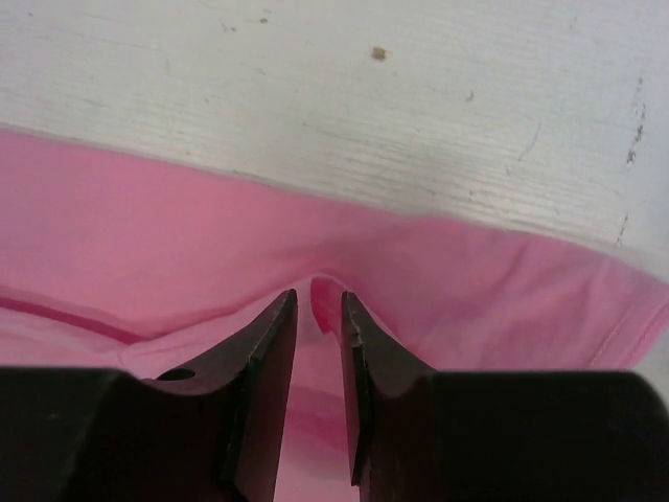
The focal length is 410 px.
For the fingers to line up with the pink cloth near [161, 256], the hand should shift 85mm to the left.
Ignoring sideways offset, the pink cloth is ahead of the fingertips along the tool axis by 53mm.
